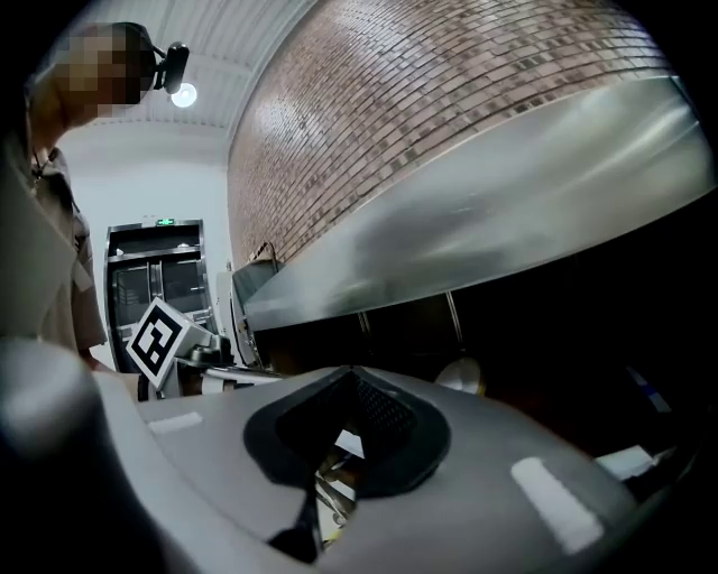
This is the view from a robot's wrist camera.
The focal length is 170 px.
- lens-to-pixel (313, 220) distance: 1.01 metres
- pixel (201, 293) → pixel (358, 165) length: 3.45 metres
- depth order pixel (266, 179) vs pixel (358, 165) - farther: Pixel (266, 179)
